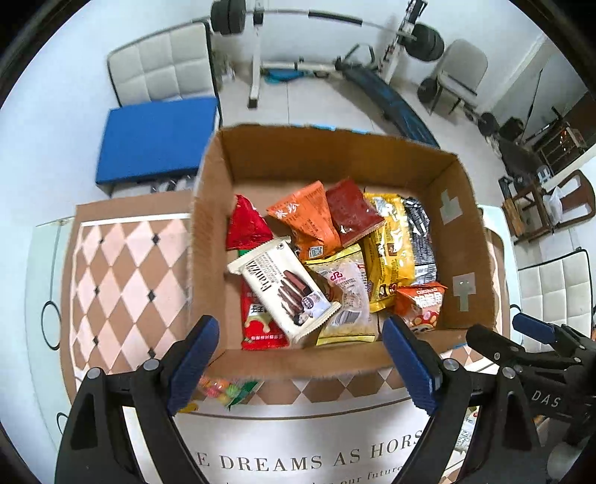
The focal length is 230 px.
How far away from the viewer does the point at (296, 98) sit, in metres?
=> Approx. 1.383 m.
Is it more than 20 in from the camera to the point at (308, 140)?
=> No.
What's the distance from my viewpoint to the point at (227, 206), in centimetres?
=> Approx. 27.3 cm.
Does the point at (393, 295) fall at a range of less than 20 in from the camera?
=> Yes.
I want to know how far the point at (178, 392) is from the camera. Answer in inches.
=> Approx. 2.5 in.
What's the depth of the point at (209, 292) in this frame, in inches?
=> Approx. 8.3 in.
